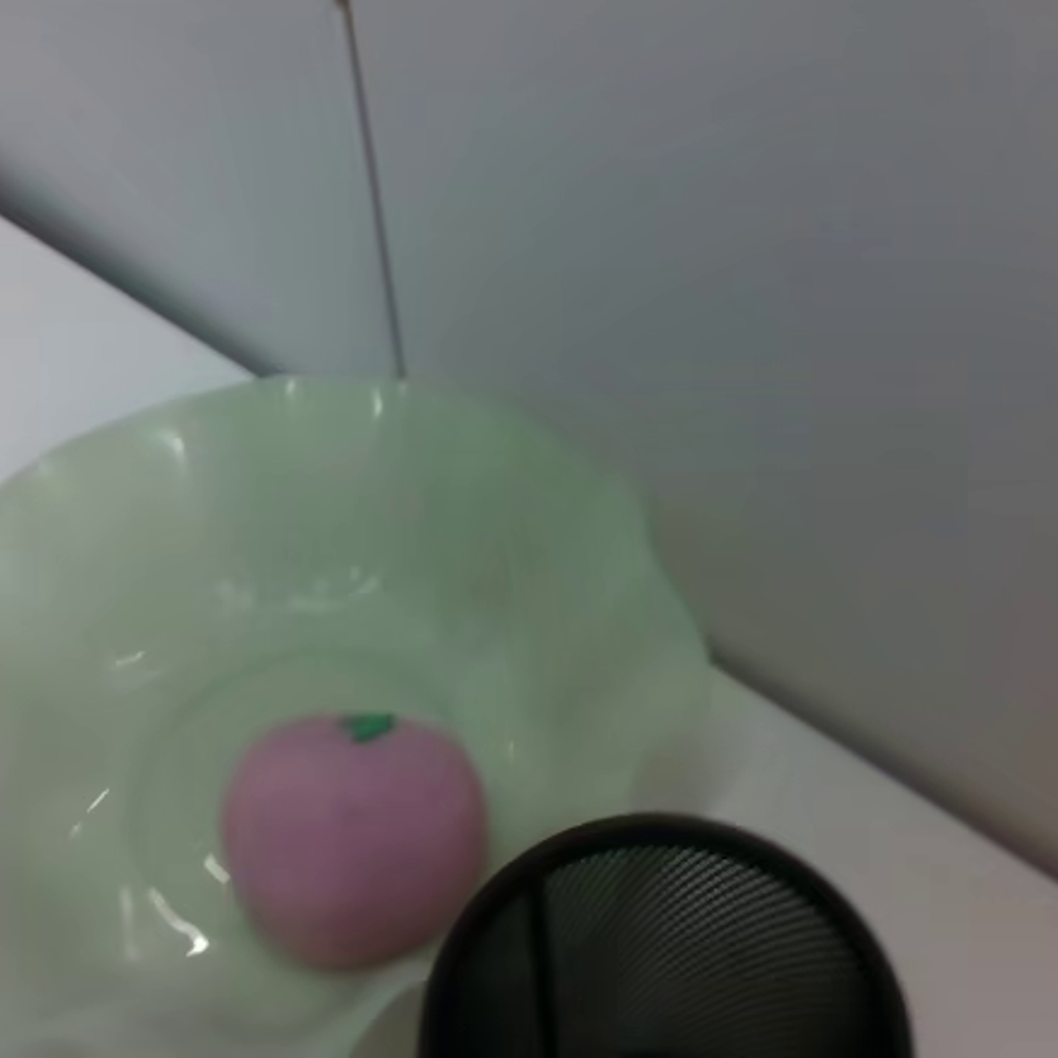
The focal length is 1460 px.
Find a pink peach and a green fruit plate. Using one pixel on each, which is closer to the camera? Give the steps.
Pink peach: pixel (352, 836), depth: about 33.8 cm
Green fruit plate: pixel (23, 625), depth: about 40.9 cm
Depths: 33.8 < 40.9
Closer to the camera: pink peach
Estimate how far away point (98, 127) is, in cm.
52.9
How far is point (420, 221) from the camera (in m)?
0.41
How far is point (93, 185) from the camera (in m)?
0.56
